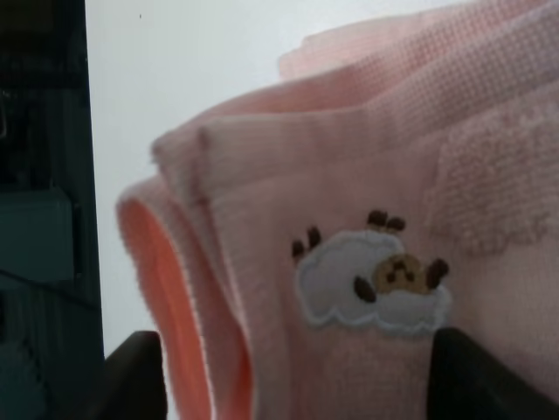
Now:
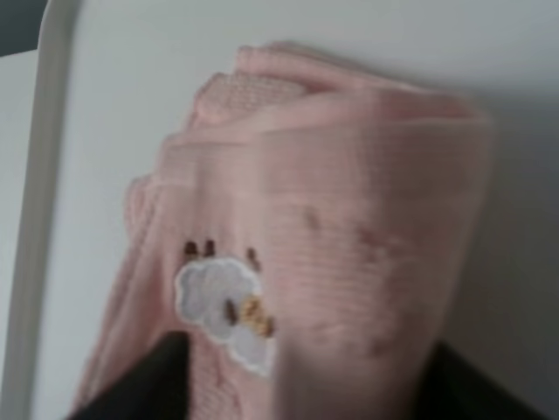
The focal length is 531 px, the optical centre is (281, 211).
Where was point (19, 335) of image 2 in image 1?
out of view
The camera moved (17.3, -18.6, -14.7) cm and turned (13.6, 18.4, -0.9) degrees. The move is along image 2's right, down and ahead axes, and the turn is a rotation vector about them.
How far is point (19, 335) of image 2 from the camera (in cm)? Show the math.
Same point in image 1: out of view, so can't triangulate
Depth by eye ~ 28.6 cm
